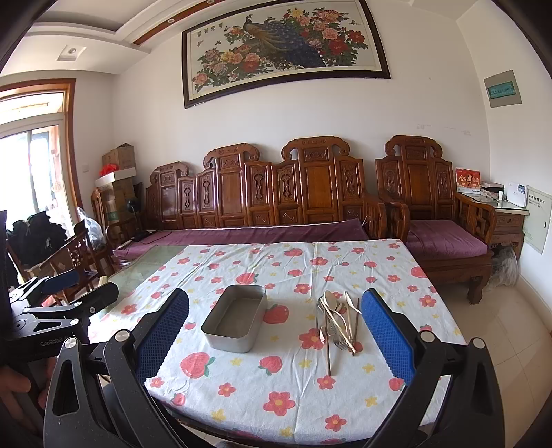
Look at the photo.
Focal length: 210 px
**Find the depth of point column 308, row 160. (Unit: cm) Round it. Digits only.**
153

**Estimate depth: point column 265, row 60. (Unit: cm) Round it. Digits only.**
134

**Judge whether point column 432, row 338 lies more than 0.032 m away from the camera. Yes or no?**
yes

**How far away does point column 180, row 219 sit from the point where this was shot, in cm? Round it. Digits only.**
188

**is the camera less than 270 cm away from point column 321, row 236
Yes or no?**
yes

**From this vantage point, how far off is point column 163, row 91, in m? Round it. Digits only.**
1.61

